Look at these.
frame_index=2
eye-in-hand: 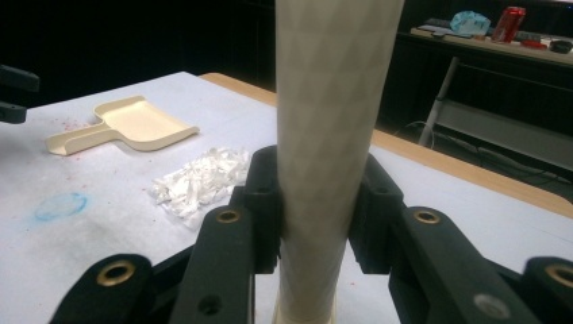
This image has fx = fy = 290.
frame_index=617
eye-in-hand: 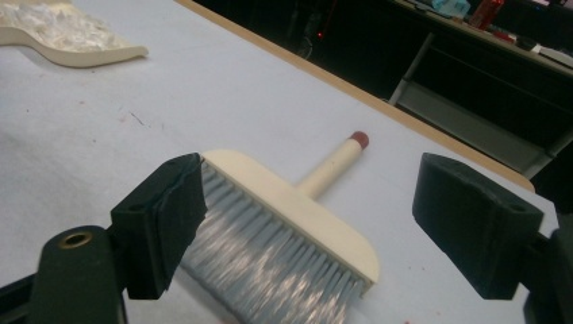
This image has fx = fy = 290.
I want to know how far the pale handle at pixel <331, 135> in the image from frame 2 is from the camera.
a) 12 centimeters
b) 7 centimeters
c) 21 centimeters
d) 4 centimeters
b)
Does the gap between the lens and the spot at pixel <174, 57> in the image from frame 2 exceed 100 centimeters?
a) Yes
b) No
a)
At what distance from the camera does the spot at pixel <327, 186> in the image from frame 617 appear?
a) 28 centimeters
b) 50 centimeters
a)
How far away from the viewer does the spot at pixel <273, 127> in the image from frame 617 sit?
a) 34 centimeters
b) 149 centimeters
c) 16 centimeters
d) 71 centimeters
a)
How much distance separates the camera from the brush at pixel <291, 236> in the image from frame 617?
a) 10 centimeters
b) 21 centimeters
b)
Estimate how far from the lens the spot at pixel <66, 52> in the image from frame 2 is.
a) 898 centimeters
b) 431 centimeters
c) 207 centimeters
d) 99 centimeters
d)
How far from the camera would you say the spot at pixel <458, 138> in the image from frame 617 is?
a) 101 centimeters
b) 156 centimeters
b)
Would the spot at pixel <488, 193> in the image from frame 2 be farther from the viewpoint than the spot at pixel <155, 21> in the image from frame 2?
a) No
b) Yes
a)
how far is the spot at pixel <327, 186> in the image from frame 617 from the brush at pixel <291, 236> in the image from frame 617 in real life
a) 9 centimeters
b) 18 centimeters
a)
